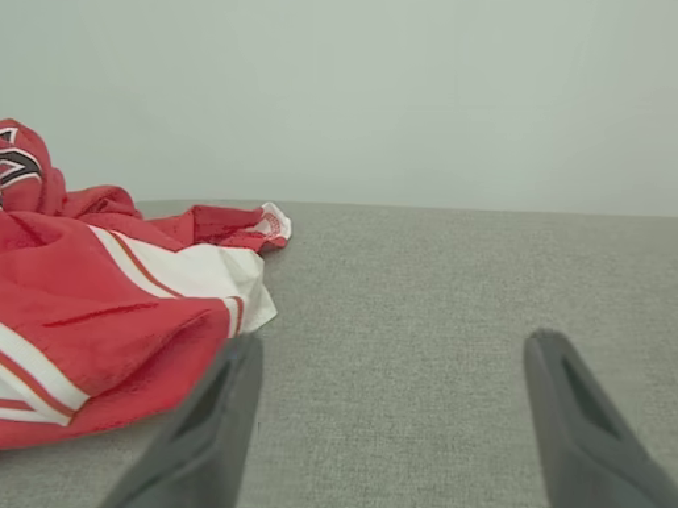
1. How far is the spot at pixel (74, 400) to the spot at pixel (645, 337)?
[a] 42 cm [b] 10 cm [c] 16 cm [d] 26 cm
[d] 26 cm
2. How far is the spot at pixel (511, 69) from me, looking through this camera?
[a] 32 cm [b] 18 cm [c] 60 cm
[c] 60 cm
3. Along the viewing direction, how far away is the spot at pixel (250, 58)?
[a] 39 cm [b] 63 cm
[b] 63 cm
4. Which one is farther, camera-wise: the spot at pixel (645, 337) or the spot at pixel (13, 108)?
[a] the spot at pixel (13, 108) [b] the spot at pixel (645, 337)
[a] the spot at pixel (13, 108)
5. Estimate the distance between the camera and the spot at pixel (367, 157).
[a] 143 cm [b] 65 cm
[b] 65 cm
6. Tell me the distance between the camera and the spot at pixel (441, 456).
[a] 25 cm [b] 49 cm [c] 13 cm
[a] 25 cm
7. Checking: how far is the spot at pixel (74, 400) from my camera right now?
[a] 24 cm [b] 13 cm [c] 45 cm
[a] 24 cm
